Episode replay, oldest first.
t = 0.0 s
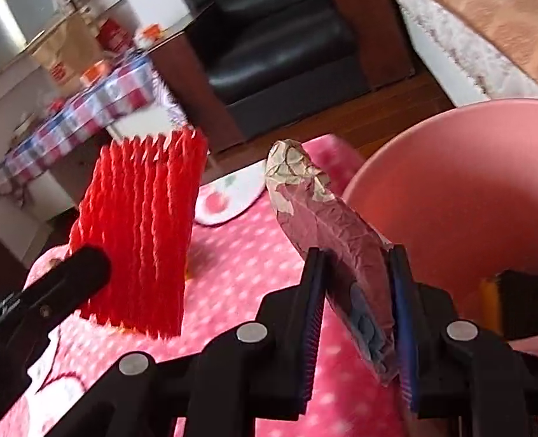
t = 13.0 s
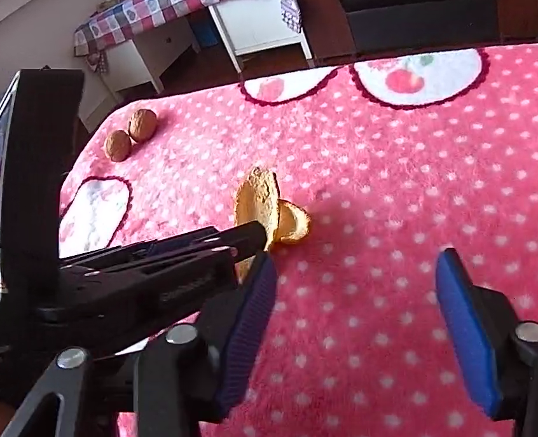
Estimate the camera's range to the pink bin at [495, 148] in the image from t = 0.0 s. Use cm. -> 28.9
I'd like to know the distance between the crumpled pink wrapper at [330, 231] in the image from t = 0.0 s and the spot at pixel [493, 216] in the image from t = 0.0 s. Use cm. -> 28.2
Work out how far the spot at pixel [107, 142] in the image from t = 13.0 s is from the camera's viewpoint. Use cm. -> 40.9
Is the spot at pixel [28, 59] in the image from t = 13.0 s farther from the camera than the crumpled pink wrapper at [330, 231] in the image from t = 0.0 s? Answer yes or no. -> Yes
